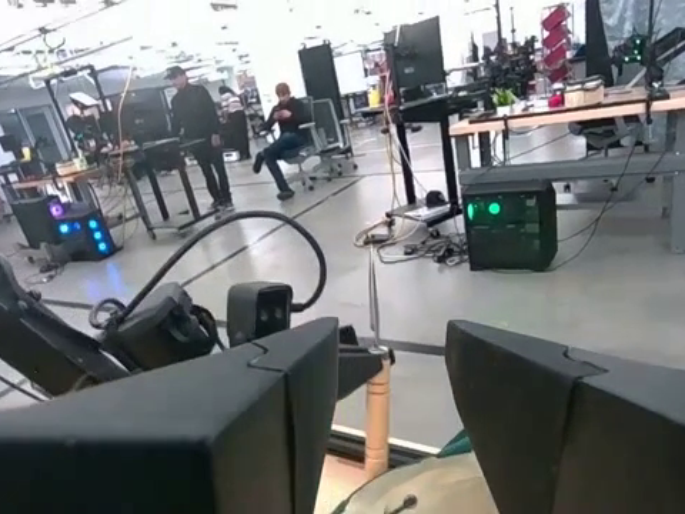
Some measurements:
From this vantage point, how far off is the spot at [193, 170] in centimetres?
514 centimeters
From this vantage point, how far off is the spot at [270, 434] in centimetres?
6 centimeters
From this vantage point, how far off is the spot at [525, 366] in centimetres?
7 centimeters
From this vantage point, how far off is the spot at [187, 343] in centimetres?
38 centimeters
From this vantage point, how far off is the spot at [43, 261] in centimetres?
461 centimeters
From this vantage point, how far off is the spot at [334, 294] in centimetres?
290 centimeters
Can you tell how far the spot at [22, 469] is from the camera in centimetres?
4 centimeters
